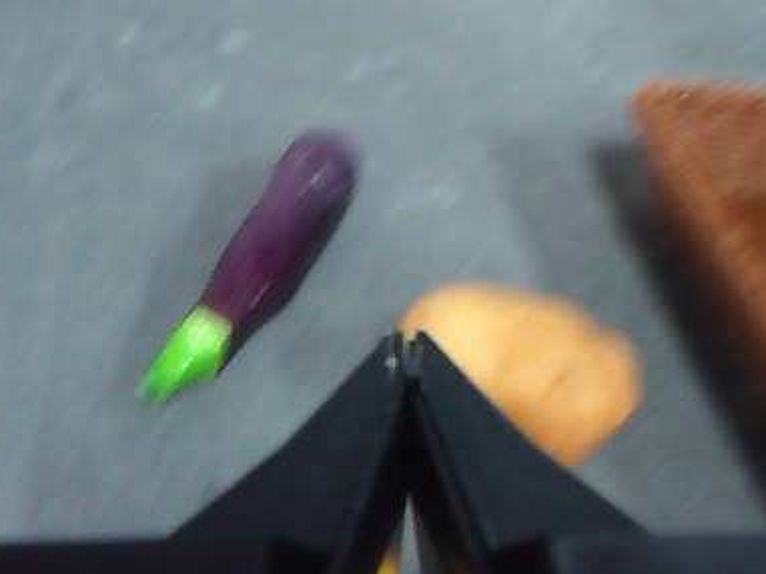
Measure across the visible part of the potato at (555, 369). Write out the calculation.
True span ≈ 7.9 cm
Edges: (454, 285), (622, 425)
Span in the image = √((622 − 454)² + (425 − 285)²) = 219 px
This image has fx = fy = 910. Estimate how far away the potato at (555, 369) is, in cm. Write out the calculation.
Distance from the camera = focal length × true span / span in the image = 910 × 7.9 / 219 = 32.8 cm
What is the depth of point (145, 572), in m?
0.055
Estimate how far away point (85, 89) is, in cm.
51.4
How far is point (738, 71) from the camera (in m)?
0.706
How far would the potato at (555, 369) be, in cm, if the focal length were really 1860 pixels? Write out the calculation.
Distance from the camera = focal length × true span / span in the image = 1860 × 7.9 / 219 = 67.1 cm
